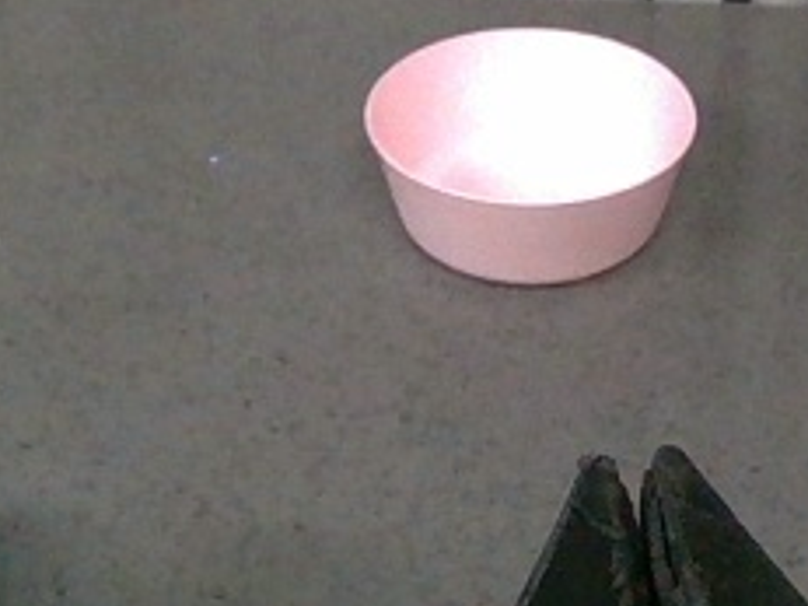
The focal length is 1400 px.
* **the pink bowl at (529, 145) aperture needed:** 4.4 inches
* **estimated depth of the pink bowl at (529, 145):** 22.1 inches
